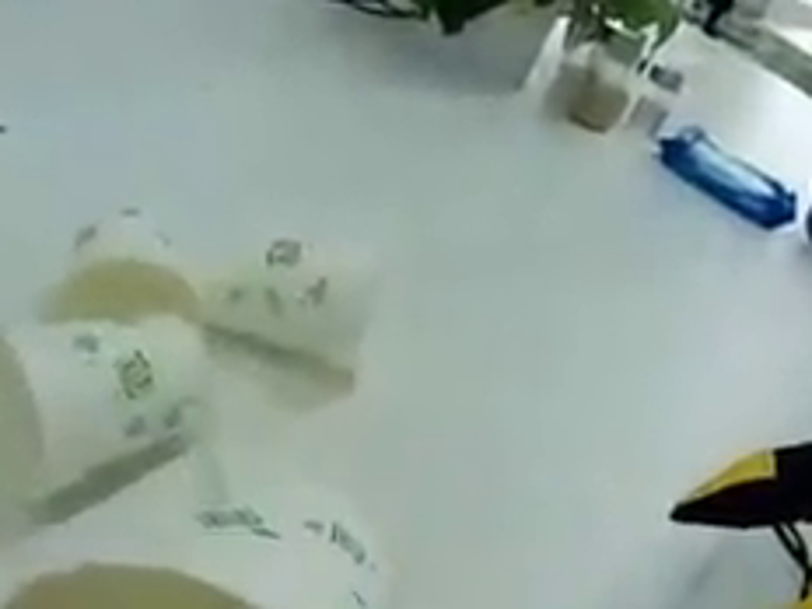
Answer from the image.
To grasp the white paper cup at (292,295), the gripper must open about 5.4 centimetres.
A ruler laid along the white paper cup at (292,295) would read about 7.6 centimetres.
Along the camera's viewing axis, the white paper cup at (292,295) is 35.5 centimetres out.
